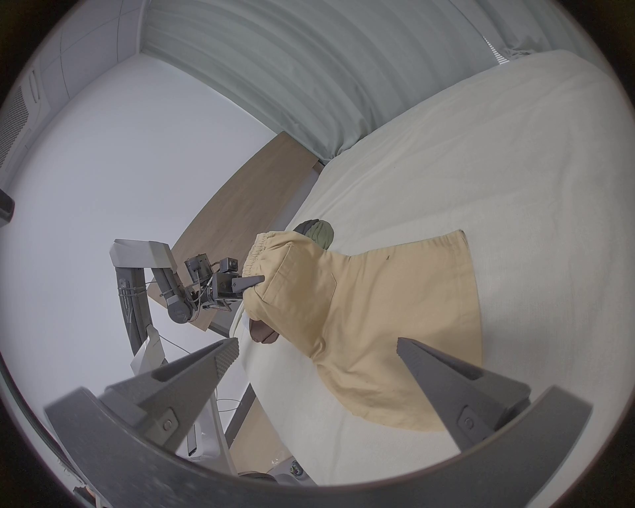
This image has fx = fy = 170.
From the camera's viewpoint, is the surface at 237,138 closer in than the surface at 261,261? no
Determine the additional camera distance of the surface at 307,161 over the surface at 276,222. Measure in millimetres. 178 millimeters
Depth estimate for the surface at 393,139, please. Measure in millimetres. 623 millimeters
